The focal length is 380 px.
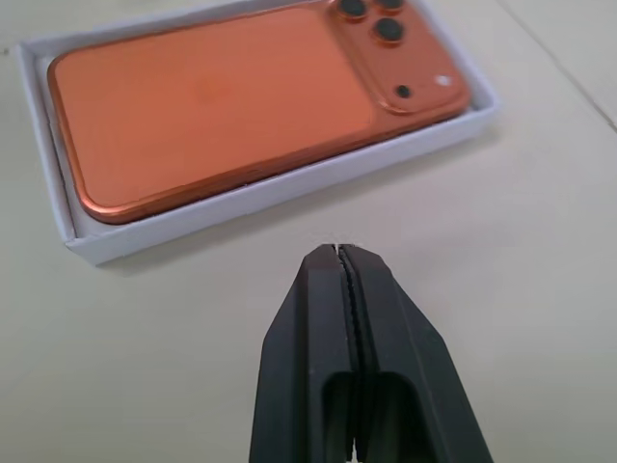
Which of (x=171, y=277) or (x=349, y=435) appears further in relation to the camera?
(x=171, y=277)

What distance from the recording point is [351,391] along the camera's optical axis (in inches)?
2.32

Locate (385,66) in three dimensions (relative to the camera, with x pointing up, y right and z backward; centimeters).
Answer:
(8.1, 4.0, -18.5)

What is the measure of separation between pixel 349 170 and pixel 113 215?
0.100 meters

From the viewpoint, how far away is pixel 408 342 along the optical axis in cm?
6.2

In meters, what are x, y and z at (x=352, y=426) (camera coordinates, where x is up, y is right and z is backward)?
(-0.032, 0.008, -0.062)

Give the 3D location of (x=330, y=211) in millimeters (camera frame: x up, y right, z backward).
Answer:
(9, 12, -172)

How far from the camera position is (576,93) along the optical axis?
0.214m

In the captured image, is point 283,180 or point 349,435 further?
point 283,180

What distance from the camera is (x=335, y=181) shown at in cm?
17.5

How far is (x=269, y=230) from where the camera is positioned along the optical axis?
0.167 meters

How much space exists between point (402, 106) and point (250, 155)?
0.247ft

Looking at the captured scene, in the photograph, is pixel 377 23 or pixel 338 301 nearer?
pixel 338 301

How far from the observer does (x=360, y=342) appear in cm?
6.3

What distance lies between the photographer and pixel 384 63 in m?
0.186

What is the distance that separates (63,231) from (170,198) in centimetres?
4.0

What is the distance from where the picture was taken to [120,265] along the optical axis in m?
0.155

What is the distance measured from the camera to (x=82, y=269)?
153 mm

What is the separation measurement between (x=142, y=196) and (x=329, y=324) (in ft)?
0.358

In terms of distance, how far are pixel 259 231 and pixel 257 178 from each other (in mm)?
23
